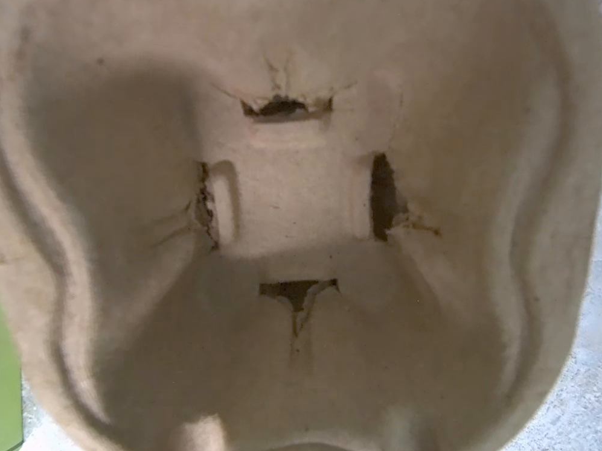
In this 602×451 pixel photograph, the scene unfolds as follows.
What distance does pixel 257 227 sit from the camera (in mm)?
120

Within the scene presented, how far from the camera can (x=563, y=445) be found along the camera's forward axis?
0.671 feet

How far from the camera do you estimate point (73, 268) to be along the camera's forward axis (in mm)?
76

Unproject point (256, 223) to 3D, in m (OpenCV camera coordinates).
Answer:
(-0.013, 0.000, 0.120)

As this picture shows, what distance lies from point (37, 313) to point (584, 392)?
9.16 inches

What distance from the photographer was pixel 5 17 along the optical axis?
64mm

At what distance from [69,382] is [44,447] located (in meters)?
0.18

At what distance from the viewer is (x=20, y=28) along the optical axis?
65mm

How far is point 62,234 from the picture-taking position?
0.07 m

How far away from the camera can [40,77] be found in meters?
0.07

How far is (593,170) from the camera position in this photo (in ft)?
0.22

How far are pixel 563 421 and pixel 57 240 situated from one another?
0.24m

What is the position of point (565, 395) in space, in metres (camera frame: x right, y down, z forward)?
(0.132, 0.080, 0.195)

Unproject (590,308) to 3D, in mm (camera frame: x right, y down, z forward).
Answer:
(132, 36, 182)

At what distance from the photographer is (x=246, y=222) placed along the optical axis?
120 millimetres

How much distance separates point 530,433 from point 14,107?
0.24 metres
